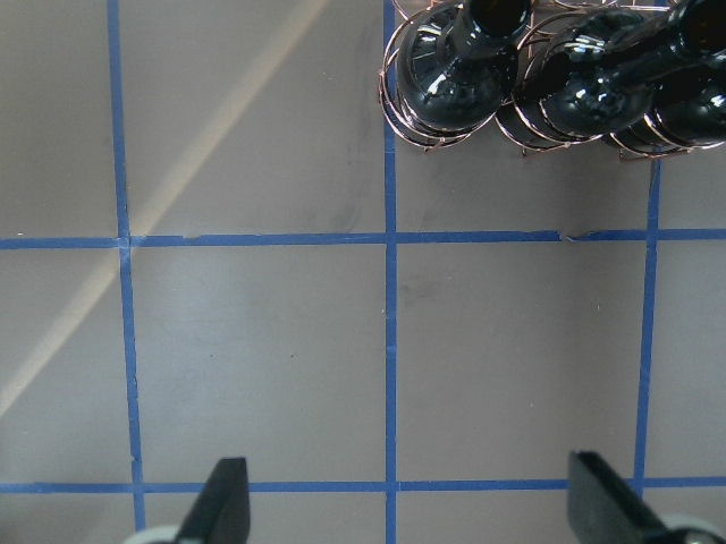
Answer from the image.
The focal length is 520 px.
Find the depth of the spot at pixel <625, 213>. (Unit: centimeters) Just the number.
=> 47.4
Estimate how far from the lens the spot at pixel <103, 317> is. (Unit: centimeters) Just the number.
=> 48.7
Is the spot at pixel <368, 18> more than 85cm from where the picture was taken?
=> No.
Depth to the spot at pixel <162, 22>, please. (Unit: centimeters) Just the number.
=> 45.7
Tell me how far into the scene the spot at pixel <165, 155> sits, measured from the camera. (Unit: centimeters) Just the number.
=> 47.0
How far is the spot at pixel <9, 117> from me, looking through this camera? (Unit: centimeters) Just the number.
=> 46.7
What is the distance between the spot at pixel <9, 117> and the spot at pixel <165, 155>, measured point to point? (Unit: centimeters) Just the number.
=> 14.3
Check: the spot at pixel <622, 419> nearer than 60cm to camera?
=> Yes.
